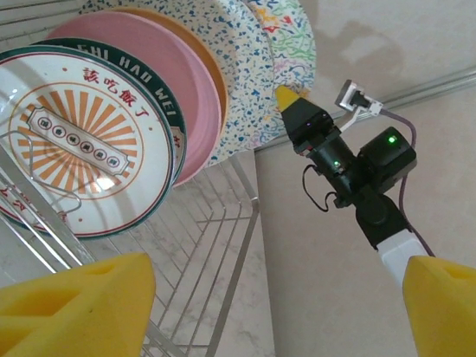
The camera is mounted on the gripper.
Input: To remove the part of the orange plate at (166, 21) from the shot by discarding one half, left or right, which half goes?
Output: Left.
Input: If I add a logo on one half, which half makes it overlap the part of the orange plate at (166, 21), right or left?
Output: Left.
